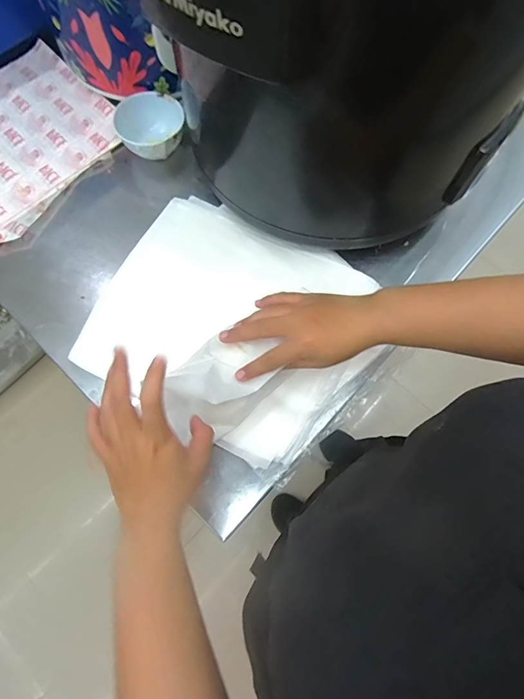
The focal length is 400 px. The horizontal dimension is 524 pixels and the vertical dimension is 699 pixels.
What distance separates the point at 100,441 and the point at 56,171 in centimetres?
41.4

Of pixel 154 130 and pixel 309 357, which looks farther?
pixel 154 130

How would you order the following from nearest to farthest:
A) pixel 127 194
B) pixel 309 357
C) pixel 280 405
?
pixel 309 357 → pixel 280 405 → pixel 127 194

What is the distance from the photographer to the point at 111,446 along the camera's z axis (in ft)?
1.125

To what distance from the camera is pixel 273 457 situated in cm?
41.9

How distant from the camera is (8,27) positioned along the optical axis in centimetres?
60.9

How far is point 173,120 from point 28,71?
271 mm

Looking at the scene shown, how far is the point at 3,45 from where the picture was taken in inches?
24.38

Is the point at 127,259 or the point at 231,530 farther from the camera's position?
the point at 127,259

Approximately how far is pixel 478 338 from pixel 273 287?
0.258 metres

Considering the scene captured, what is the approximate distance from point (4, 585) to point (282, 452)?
1032mm

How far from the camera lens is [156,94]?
1.776ft

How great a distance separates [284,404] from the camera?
44.5 cm

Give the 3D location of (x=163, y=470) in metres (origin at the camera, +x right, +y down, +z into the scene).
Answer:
(-0.081, 0.099, 0.327)

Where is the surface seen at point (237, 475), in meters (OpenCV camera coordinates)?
(-0.026, 0.136, 0.431)

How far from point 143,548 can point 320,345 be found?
0.228m

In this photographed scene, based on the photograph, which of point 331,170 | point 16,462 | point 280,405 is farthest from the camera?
point 16,462

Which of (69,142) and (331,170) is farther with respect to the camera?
(69,142)

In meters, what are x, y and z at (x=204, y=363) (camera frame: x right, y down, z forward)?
(-0.059, 0.015, 0.408)

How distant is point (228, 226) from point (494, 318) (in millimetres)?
335

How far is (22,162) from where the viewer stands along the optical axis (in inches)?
22.13

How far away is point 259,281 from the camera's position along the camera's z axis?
1.728 feet

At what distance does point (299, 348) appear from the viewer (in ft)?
1.247
